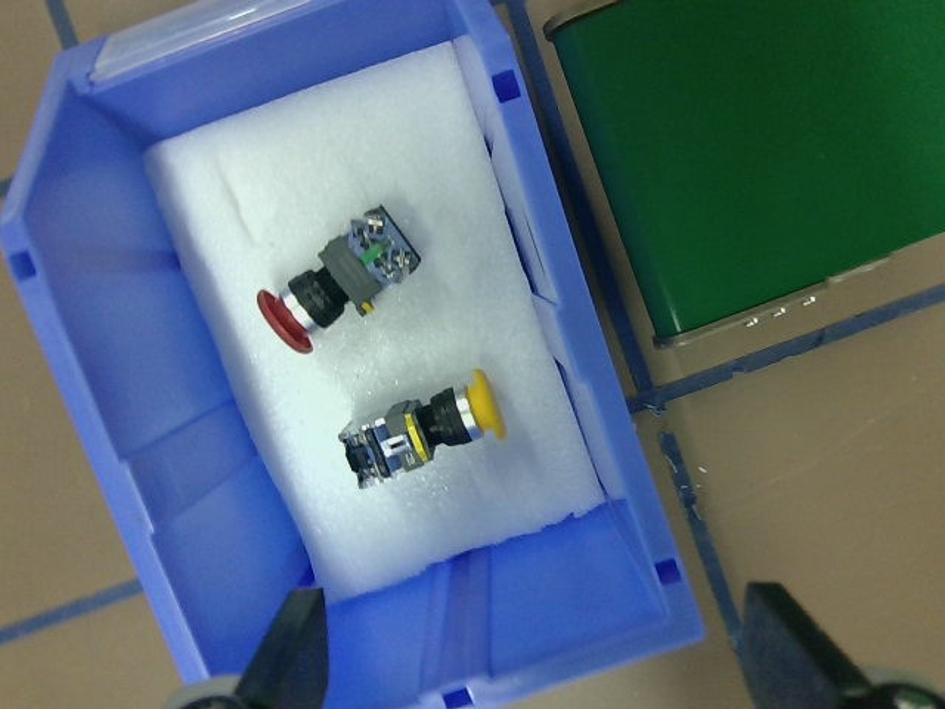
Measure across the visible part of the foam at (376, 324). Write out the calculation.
Physical span ≈ 25.2 cm
Endpoints: (295, 95), (457, 551)
Apparent span = √((457 - 295)² + (551 - 95)²) = 484 px
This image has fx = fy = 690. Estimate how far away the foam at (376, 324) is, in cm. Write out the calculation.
Depth = focal length · physical span / apparent span = 690 · 25.2 / 484 = 35.9 cm
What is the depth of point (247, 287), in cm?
36.1
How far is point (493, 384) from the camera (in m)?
0.363
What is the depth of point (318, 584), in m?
0.383
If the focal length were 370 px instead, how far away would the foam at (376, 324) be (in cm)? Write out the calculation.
Depth = focal length · physical span / apparent span = 370 · 25.2 / 484 = 19.3 cm
